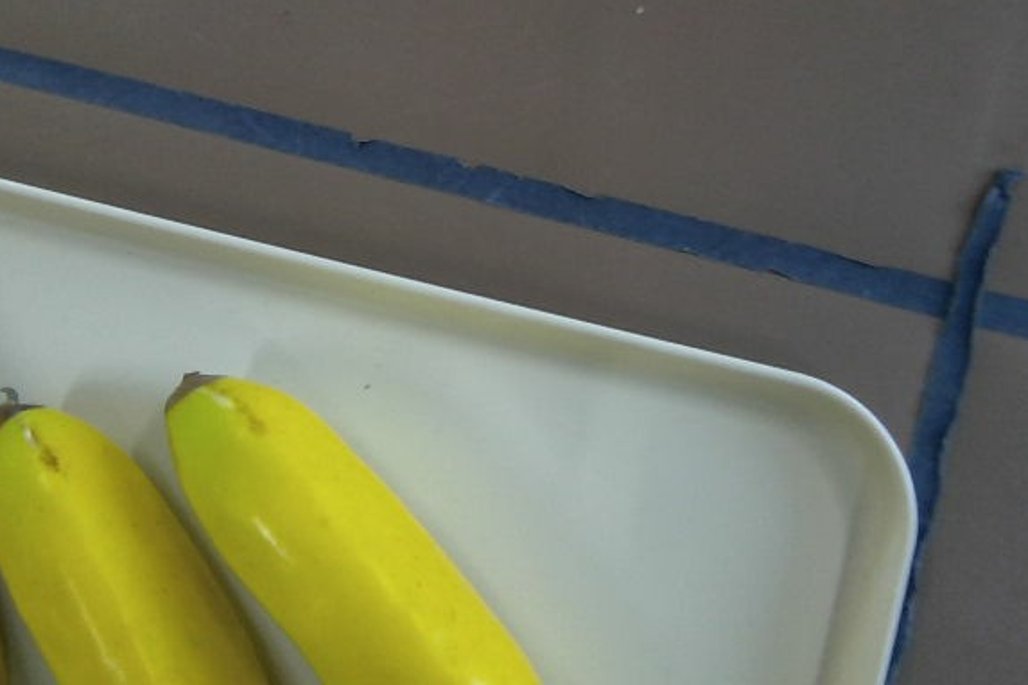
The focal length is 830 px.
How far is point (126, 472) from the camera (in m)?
0.21
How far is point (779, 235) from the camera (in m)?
0.22
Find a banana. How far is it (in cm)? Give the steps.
Pixel: (318, 537)
Endpoints: (265, 607), (399, 499)
Apparent size = √((399 - 265)² + (607 - 499)²) = 172 px
Actual size ≈ 3.9 cm
Depth = focal length · actual size / apparent size = 830 · 3.9 / 172 = 18.8 cm
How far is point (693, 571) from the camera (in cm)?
21.0
